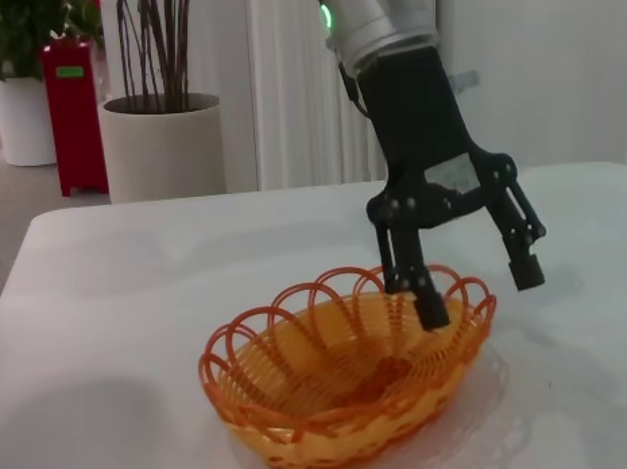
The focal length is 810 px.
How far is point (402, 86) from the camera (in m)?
0.381
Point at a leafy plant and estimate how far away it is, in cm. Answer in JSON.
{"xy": [23, 14], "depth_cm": 298.7}
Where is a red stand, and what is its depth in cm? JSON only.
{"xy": [76, 109], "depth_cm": 300.8}
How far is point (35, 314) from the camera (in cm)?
54.4
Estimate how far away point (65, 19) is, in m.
3.015
